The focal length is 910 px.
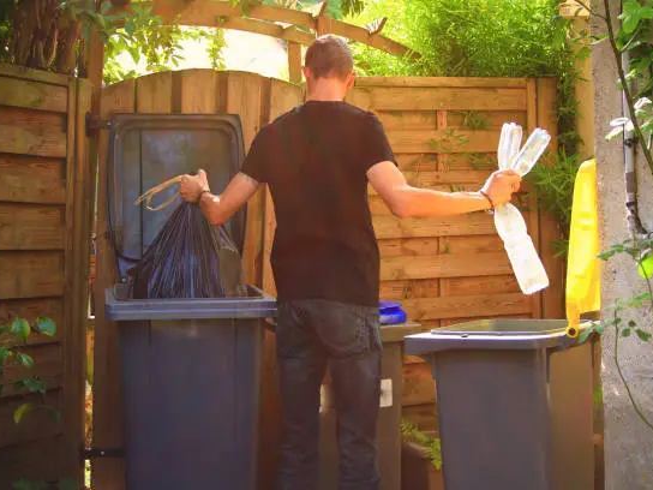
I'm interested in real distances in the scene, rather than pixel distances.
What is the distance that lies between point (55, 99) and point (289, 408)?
6.94ft

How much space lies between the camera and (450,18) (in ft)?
17.9

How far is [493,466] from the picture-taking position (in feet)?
9.73

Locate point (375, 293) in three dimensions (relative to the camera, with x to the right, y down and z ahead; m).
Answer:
(0.17, 0.17, 3.13)

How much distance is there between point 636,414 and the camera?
299cm

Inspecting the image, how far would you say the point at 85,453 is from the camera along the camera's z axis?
4.48 m

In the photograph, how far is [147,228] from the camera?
14.5ft

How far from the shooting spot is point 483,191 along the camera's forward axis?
304 centimetres

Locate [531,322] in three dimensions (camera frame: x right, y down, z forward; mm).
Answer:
(764, 289, 3394)

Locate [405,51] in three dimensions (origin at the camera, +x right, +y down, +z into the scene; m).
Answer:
(0.50, -1.22, 5.74)

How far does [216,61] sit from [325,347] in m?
3.52

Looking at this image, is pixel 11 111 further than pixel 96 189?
No

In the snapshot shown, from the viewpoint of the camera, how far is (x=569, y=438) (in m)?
3.09

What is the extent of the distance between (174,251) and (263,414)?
4.08 feet

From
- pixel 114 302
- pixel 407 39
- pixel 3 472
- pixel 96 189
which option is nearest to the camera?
pixel 114 302

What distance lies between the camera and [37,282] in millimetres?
4261

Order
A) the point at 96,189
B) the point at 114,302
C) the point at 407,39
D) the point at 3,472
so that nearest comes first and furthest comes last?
the point at 114,302 < the point at 3,472 < the point at 96,189 < the point at 407,39

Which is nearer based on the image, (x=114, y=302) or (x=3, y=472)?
(x=114, y=302)

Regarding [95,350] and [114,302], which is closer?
[114,302]

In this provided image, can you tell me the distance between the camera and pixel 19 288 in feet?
13.6

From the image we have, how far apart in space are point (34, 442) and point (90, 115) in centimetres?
161

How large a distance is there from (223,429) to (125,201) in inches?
61.8

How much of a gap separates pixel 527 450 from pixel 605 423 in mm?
388
